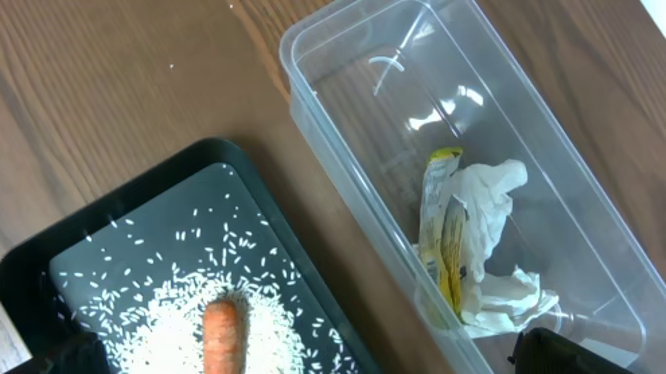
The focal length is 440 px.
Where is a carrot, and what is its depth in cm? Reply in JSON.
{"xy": [222, 342], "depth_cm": 31.1}
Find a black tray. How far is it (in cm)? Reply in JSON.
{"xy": [31, 293], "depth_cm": 31.6}
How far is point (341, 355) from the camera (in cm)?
34.1
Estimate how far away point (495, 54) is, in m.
0.291
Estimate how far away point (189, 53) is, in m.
0.360
